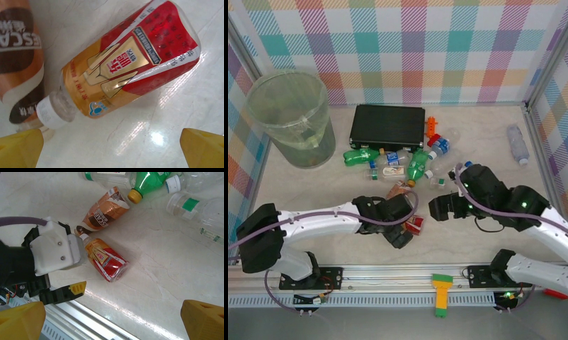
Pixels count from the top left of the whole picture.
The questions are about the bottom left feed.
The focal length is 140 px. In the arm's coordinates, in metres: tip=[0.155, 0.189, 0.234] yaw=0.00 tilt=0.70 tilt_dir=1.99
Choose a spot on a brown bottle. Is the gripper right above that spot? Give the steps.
Brown bottle: pixel (105, 207)
Going straight down, the gripper lands at: (145, 288)
Offset right in the image: about -0.068 m
Offset up in the image: about 0.173 m
Image right, in the arm's axes = (cos(yaw), sin(yaw)) = (cos(0.00), sin(0.00)) = (1.000, 0.000)
Image up, in the arm's axes = (-sin(yaw), cos(yaw)) = (0.000, 1.000)
Move = offset right * image right + offset up * image up = -0.068 * (1.000, 0.000) + 0.173 * (0.000, 1.000) = (-0.068, 0.173) m
New position = tip + move = (0.155, 0.189) + (-0.068, 0.173) = (0.087, 0.362) m
Distance to move = sqrt((-0.068)^2 + 0.173^2) = 0.186 m
Lined up (within 0.02 m)? 0.186 >= 0.02, so no
